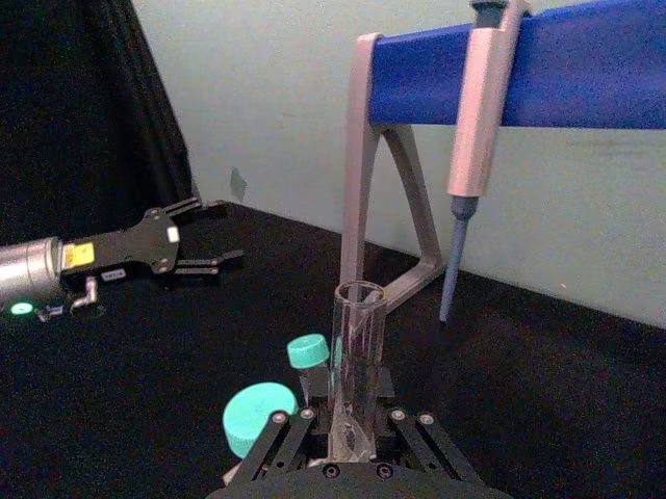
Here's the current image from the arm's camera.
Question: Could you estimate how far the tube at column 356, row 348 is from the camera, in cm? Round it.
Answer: The camera is 13 cm from the tube at column 356, row 348.

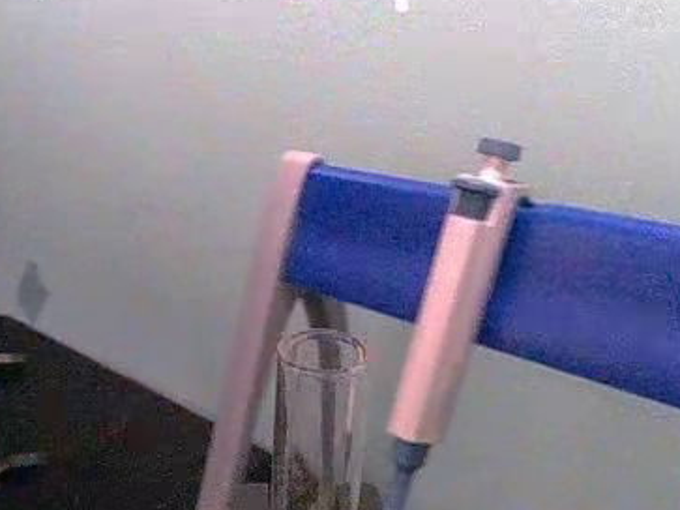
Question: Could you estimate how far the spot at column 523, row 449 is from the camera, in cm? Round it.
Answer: The camera is 48 cm from the spot at column 523, row 449.

